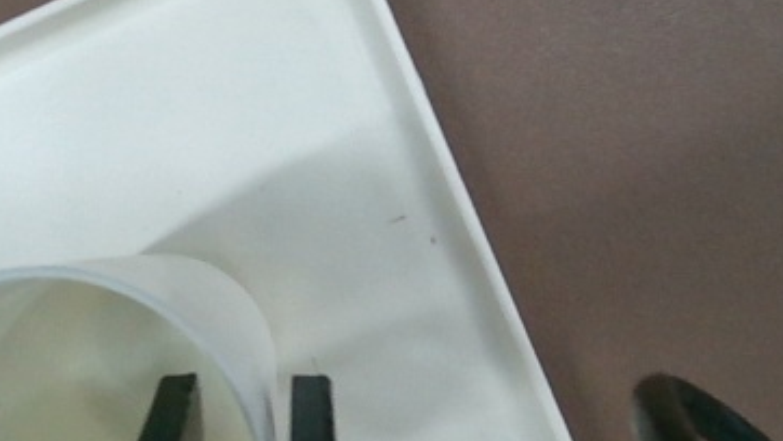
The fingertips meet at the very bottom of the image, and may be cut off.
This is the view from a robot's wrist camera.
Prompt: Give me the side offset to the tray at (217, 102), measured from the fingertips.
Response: Left: 0.9cm

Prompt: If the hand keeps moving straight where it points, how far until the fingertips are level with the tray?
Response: 6.2cm

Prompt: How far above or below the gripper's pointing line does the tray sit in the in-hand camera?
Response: Up: 5.6cm

